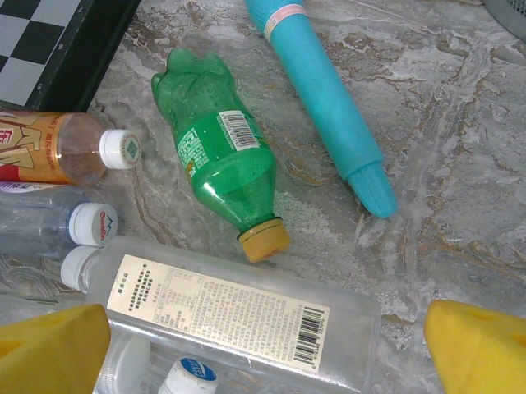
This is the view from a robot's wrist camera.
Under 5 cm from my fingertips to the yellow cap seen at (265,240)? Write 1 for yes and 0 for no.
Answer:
0
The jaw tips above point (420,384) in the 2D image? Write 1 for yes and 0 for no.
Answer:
1.
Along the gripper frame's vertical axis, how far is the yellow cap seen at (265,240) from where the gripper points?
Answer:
Down by 1.4 in.
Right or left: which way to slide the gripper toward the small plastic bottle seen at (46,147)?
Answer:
Left.
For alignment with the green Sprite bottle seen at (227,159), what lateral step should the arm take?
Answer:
Left by 0.9 in.
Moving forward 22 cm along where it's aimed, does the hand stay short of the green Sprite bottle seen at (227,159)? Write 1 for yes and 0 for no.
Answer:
0
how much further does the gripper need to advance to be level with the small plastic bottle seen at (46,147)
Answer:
5.9 in.
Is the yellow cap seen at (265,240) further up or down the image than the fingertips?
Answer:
Up.
